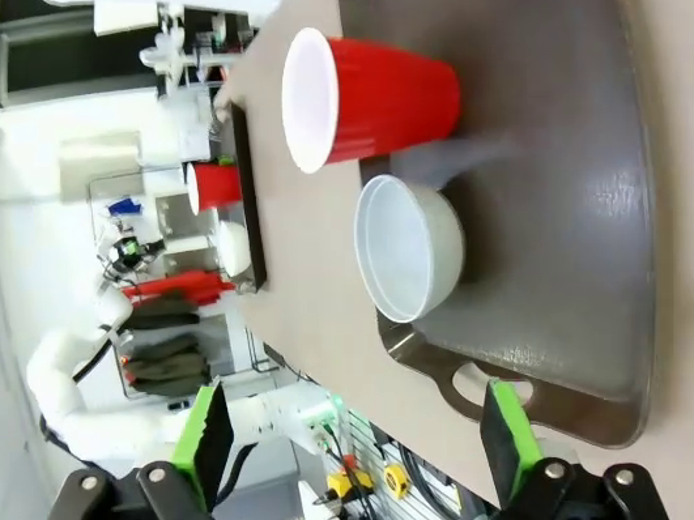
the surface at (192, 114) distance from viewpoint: 3.86 meters
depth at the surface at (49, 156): 3.41 meters
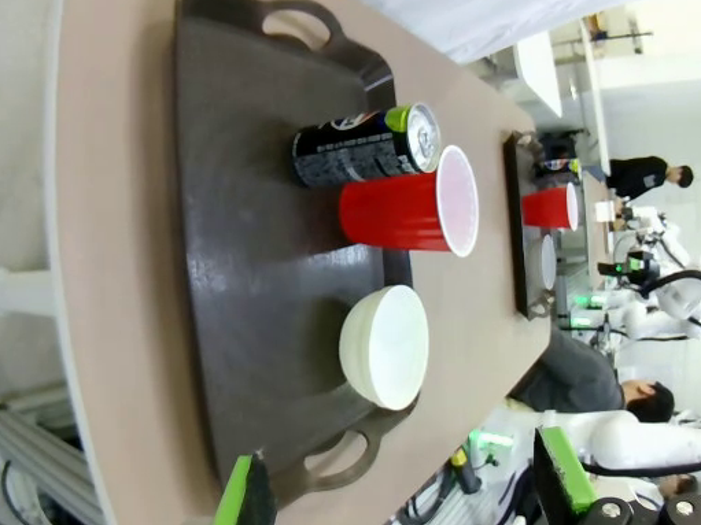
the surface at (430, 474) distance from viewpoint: 0.60 meters
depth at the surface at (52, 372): 0.99 meters
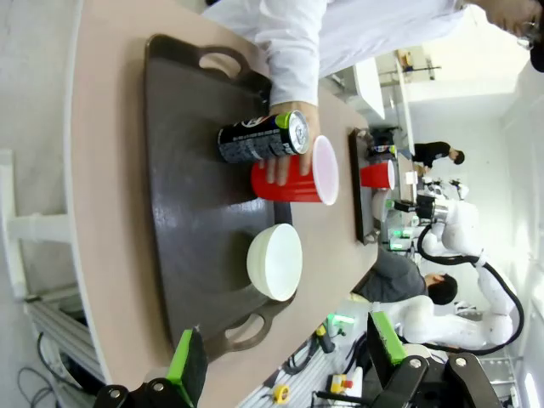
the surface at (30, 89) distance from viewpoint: 0.82 meters
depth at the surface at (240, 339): 0.43 meters
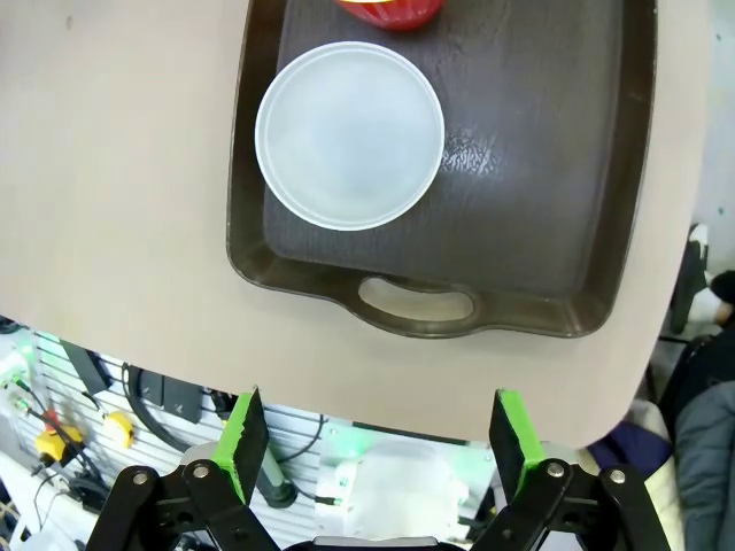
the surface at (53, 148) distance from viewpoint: 0.32 meters
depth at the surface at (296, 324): 0.34 meters
